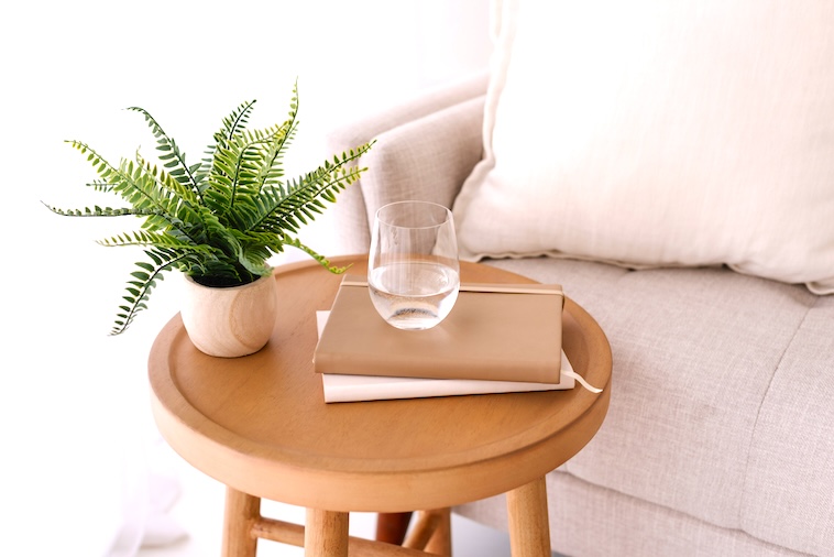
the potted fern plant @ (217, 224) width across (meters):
0.282
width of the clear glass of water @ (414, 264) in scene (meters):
0.079
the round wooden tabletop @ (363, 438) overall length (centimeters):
37.5
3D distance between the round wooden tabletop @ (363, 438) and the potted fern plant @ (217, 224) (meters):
0.224
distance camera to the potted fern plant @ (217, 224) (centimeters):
113.1
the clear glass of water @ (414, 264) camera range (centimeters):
113.0
